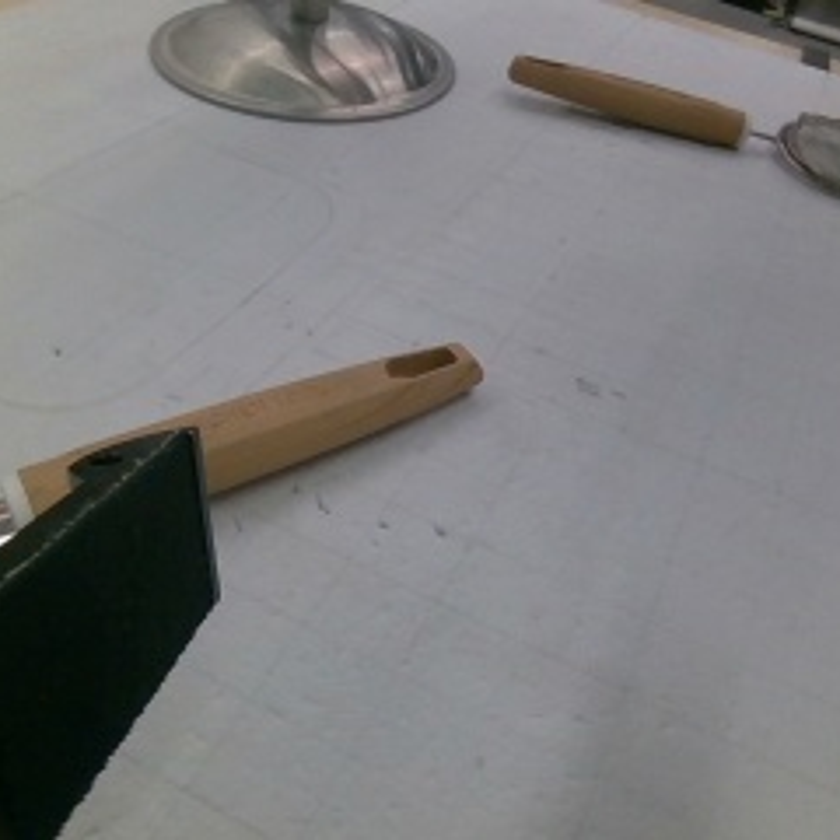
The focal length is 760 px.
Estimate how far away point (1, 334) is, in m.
0.219
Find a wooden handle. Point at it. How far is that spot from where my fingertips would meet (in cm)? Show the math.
Where the fingertips would meet: pixel (565, 470), depth ≈ 11.4 cm
Wooden handle: pixel (663, 110), depth ≈ 37.3 cm
Ahead = object depth - fingertip depth = 37.3 - 11.4 = 25.9 cm
Right of the fingertips ≈ 7.0 cm
Down from the fingertips ≈ -16.0 cm
Straight-line distance = sqrt(ahead^2 + right^2 + down^2) = sqrt(25.9^2 + 7.0^2 + (-16.0)^2) = 31.2 cm
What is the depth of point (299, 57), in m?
0.367
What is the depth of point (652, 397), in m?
0.243
